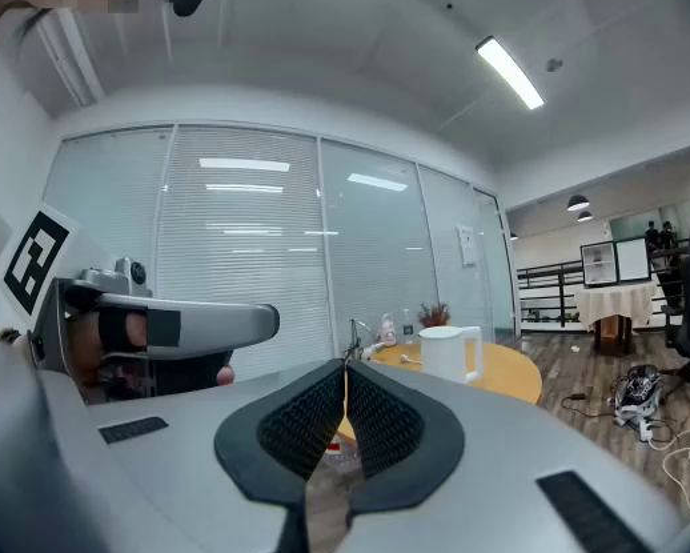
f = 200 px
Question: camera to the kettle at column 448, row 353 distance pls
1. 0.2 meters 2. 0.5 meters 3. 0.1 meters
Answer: 2

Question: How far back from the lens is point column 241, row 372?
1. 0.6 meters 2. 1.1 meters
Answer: 2

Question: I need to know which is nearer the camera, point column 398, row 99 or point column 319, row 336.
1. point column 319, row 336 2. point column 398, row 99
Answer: 1

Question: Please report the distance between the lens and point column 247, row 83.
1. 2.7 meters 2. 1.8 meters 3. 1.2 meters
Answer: 3

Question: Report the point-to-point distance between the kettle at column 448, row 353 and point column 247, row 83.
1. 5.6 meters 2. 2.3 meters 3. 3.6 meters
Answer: 2

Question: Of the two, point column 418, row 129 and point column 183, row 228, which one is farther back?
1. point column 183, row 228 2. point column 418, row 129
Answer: 2

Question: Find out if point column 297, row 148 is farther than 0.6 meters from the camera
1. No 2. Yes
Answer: 2

